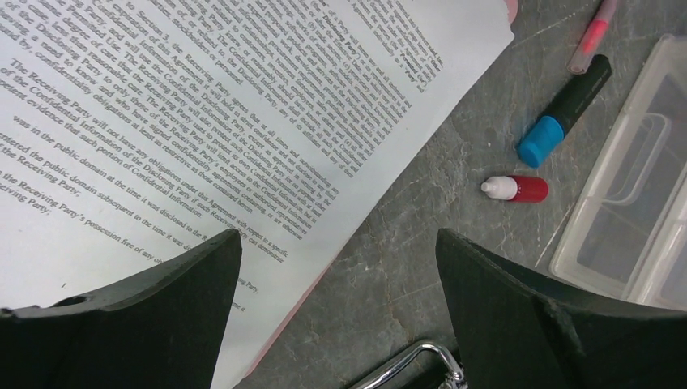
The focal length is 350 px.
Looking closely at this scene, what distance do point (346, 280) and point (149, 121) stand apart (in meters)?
0.150

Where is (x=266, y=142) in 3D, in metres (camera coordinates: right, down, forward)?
(-0.040, -0.028, 0.186)

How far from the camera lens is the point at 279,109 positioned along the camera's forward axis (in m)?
0.186

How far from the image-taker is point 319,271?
0.218m

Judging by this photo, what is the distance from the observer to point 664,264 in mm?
261

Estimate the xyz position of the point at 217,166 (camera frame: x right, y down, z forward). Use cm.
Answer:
(-6.3, -1.5, 17.9)

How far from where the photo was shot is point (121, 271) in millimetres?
171

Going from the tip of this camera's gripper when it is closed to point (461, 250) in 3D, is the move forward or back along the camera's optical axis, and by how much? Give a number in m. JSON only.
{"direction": "back", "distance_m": 0.032}

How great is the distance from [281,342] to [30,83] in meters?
0.186

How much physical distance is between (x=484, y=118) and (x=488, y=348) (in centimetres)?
19.5

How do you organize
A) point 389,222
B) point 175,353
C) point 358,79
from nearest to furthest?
1. point 175,353
2. point 358,79
3. point 389,222

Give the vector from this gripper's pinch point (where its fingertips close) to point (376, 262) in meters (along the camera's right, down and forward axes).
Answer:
(0.025, 0.029, 0.093)

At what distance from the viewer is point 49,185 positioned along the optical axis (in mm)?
151

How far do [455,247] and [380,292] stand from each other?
0.452 ft

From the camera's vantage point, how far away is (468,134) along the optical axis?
0.250 metres

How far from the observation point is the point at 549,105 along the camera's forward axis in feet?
0.899

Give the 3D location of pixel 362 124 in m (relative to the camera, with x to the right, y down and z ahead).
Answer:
(0.012, -0.042, 0.206)

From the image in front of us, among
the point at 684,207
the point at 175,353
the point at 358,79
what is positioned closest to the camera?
the point at 175,353

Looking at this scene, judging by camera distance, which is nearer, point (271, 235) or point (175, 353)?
point (175, 353)

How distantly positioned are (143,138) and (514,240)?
11.23 inches

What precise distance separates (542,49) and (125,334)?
30.4 centimetres

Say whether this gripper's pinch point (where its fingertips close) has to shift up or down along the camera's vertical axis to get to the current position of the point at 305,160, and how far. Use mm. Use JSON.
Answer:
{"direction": "up", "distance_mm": 36}

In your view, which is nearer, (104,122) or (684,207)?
(104,122)

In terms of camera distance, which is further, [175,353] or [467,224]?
[467,224]

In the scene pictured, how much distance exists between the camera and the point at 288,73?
183mm

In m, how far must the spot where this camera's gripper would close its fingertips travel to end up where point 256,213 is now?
0.063

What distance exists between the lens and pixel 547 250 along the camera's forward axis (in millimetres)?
322
